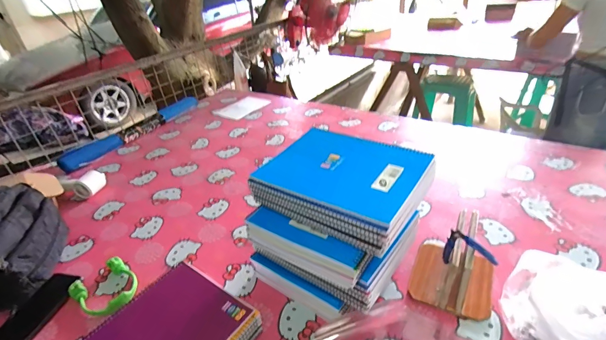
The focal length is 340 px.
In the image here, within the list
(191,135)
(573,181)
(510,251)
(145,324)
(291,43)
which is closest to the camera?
(145,324)

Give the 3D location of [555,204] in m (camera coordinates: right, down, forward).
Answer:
(0.588, 0.080, 0.785)

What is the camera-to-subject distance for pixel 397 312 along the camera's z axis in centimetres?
58.7

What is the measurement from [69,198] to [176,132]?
0.441 metres

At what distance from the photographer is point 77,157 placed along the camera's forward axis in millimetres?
1140

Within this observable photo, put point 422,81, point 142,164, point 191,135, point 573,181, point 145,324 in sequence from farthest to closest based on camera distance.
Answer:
point 422,81
point 191,135
point 142,164
point 573,181
point 145,324

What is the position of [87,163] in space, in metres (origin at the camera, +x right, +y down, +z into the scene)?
(-0.736, -0.022, 1.152)

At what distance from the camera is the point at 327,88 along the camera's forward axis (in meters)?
2.504

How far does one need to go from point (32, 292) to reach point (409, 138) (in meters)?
1.068

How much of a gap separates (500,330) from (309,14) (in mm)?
1651

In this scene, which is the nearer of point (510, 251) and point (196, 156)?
point (510, 251)

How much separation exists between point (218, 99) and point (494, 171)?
3.800 feet

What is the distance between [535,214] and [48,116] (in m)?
1.691

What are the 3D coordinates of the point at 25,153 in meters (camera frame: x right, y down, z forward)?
(-1.036, -0.063, 1.255)

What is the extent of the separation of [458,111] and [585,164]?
1.443 meters

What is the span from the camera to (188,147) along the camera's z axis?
3.926ft

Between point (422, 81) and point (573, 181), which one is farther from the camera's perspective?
point (422, 81)

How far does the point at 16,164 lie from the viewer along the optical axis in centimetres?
122.5

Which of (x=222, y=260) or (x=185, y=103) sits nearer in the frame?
(x=222, y=260)

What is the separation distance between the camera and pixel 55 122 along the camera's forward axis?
54.82 inches

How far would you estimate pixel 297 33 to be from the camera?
203.8 cm

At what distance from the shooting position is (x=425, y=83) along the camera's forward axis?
91.50 inches

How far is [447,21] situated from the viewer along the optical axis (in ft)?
8.249
